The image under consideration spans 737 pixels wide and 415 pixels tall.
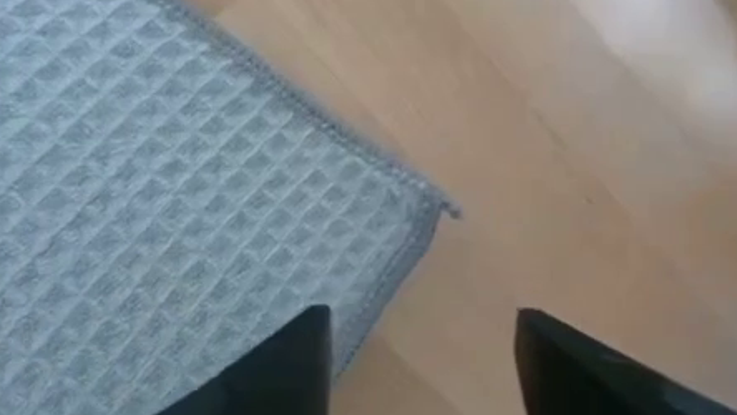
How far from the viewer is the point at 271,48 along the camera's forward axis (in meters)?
0.159

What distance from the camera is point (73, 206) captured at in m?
0.129

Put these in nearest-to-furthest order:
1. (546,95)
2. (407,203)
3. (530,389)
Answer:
(530,389), (407,203), (546,95)

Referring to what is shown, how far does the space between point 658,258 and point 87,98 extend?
7.44 inches

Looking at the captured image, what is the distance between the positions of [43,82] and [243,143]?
0.160 ft

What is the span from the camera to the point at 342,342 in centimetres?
14.2

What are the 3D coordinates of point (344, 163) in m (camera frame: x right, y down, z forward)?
(-0.007, -0.012, 0.155)

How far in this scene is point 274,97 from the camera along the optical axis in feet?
0.500

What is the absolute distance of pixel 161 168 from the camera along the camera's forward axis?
0.138 m

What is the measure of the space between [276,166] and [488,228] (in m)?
0.069

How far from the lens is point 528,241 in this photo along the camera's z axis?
6.88 inches

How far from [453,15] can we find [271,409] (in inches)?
6.14

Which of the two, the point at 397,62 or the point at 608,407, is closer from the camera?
the point at 608,407

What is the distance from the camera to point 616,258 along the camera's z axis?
0.610 feet

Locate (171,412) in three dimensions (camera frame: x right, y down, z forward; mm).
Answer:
(-23, 24, 61)

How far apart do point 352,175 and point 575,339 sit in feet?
0.276

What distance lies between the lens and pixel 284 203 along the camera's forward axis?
0.146 metres

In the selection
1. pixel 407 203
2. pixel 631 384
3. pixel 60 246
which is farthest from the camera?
pixel 407 203

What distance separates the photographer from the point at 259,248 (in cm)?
14.0

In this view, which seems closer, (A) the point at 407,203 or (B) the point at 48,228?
(B) the point at 48,228

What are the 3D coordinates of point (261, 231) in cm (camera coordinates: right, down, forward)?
(-2.8, 0.6, 14.2)

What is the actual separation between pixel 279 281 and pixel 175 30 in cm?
7.3
